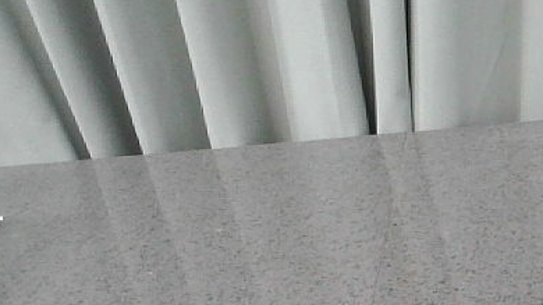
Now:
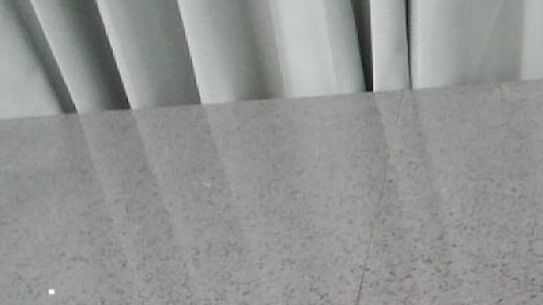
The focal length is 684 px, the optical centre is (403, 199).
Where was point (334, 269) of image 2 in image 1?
out of view
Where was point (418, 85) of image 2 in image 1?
[420, 128]
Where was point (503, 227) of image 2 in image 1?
[503, 270]
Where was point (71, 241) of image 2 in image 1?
[89, 288]
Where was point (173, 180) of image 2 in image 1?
[185, 226]
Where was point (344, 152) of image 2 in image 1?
[350, 196]
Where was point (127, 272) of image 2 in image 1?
out of view
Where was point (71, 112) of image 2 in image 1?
[85, 158]
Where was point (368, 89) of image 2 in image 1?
[372, 132]
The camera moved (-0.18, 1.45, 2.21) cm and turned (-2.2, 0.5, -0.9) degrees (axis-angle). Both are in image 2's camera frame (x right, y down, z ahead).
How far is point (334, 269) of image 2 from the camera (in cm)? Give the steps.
Same point in image 1: out of view, so can't triangulate
Depth ≈ 46.3 cm
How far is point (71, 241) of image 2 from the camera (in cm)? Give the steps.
Same point in image 1: (89, 288)
Lens distortion: small
Without the rotation = (89, 288) rotated by (2.2, -0.5, 0.9) degrees = (82, 257)
Shift in y = 257 - 241 = 16 px
Pixels from centre = 257 - 199 = 58 px
Depth = (focal length × move down - pixels from centre × move ahead) / shift = (684 × 1.45 - 58 × 2.21) / 16 = (991.8 - 128.18) / 16 = 863.62 / 16 = 54.0 cm
